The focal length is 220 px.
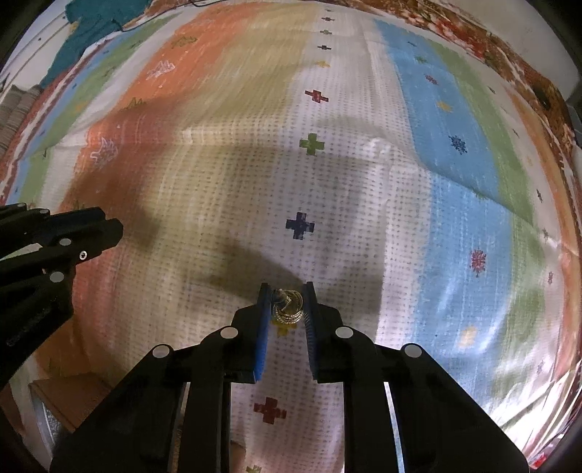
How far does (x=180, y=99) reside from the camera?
6.23 inches

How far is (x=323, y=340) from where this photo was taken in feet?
0.25

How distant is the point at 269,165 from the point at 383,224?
8.1cm

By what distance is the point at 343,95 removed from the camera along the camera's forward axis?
16.1 centimetres

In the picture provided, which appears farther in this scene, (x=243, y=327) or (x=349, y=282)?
(x=349, y=282)

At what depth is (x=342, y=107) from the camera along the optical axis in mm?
156

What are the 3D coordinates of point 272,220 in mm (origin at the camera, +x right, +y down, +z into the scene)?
(-10, -10, 131)

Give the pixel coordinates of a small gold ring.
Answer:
(288, 307)

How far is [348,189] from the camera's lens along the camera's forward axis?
0.14 meters

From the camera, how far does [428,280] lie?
0.12 m

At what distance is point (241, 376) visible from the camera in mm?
61

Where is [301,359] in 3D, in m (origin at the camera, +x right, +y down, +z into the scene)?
(0.006, 0.067, 0.111)

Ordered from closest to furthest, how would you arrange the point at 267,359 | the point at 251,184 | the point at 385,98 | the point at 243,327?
the point at 243,327, the point at 267,359, the point at 251,184, the point at 385,98

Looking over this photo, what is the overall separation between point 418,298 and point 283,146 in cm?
13.3

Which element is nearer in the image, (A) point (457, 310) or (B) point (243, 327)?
(B) point (243, 327)

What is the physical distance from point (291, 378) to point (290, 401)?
0.61 inches

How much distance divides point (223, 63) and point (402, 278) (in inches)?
10.11

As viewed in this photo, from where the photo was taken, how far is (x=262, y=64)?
173 mm
